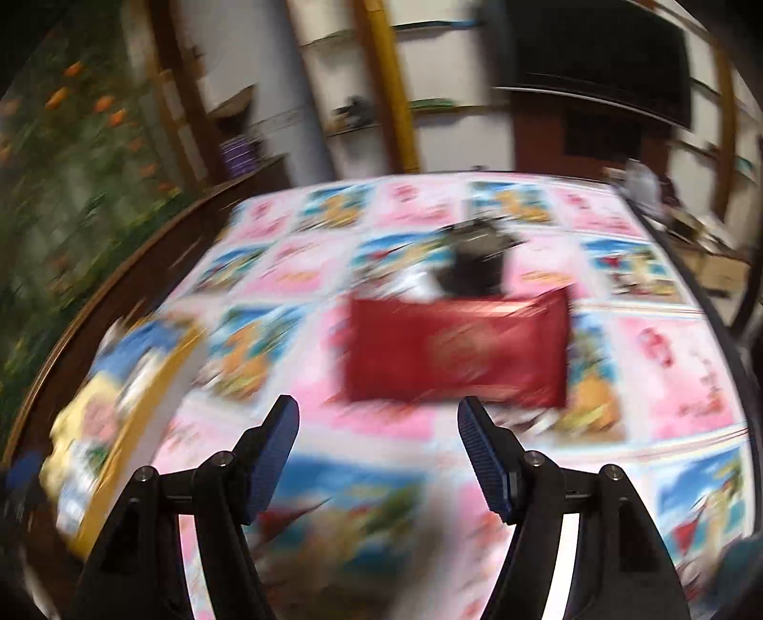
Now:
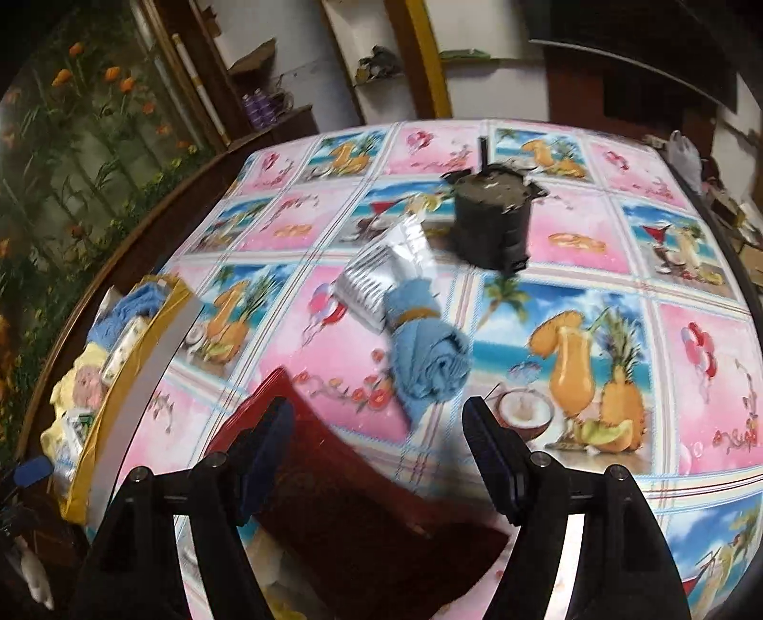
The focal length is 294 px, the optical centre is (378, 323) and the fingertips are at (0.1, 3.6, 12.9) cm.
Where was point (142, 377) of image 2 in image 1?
[160, 410]
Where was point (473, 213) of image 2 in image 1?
[460, 262]
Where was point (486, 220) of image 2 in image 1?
[471, 267]
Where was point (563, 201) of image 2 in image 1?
[533, 244]
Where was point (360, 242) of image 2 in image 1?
[365, 288]
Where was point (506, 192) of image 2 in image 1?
[486, 243]
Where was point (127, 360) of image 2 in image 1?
[144, 394]
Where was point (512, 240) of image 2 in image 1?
[493, 281]
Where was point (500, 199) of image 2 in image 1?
[482, 249]
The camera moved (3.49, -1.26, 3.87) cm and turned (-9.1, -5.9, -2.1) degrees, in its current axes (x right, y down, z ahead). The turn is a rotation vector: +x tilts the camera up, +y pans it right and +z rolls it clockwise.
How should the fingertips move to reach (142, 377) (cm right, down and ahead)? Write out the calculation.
Match in image 1: (160, 410)
Lens distortion: too large to triangulate
Estimated depth ≈ 20.5 cm
Right of the camera ≈ -21.9 cm
Down from the camera ≈ 5.0 cm
Offset = (right, down, depth) - fingertips = (-21.9, 5.0, 20.5) - (0.1, 3.6, 12.9) = (-22.0, 1.4, 7.6) cm
If I closed now, would that point be between the fingertips? no
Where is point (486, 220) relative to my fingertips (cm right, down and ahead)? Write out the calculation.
Match in image 1: (471, 267)
Lens distortion: too large to triangulate
Estimated depth ≈ 17.4 cm
Right of the camera ≈ 7.0 cm
Down from the camera ≈ -6.7 cm
Offset = (right, down, depth) - fingertips = (7.0, -6.7, 17.4) - (0.1, 3.6, 12.9) = (6.9, -10.3, 4.5) cm
If I closed now, would that point be between the fingertips? no
